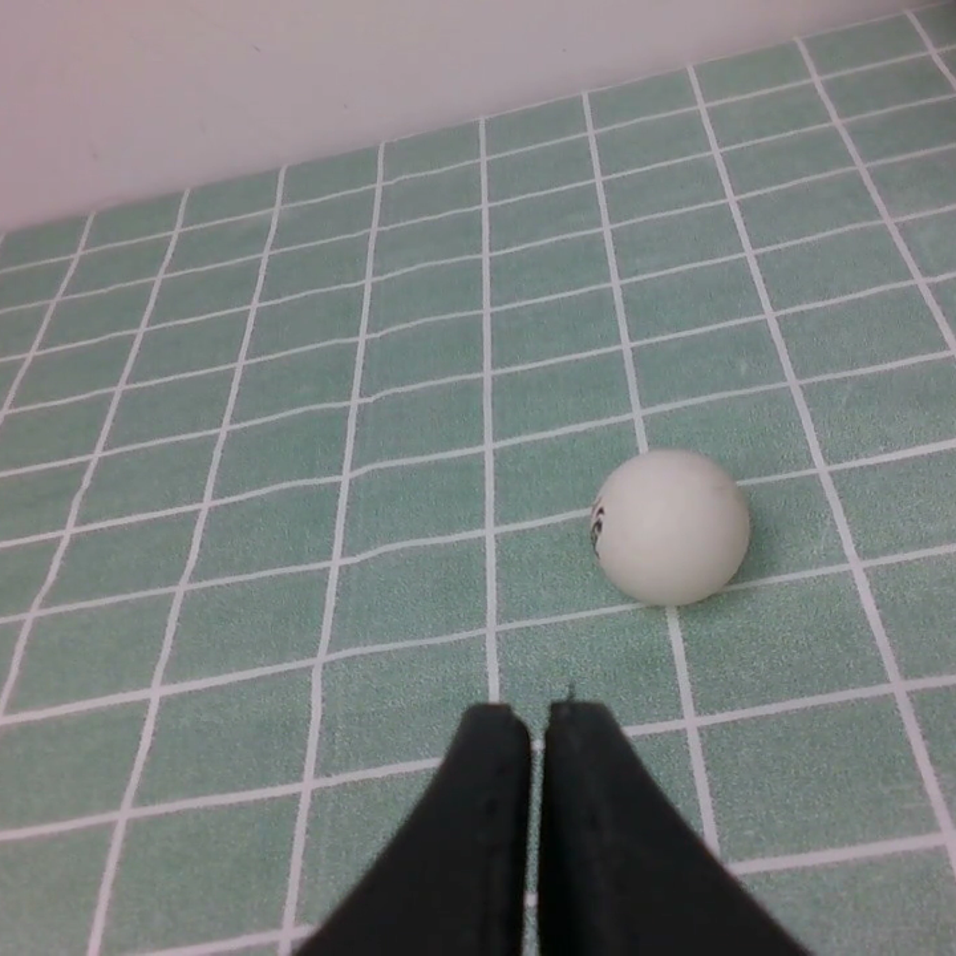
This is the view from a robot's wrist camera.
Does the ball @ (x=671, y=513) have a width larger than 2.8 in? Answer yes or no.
No.
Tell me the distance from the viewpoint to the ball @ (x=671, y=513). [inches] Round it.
11 in.
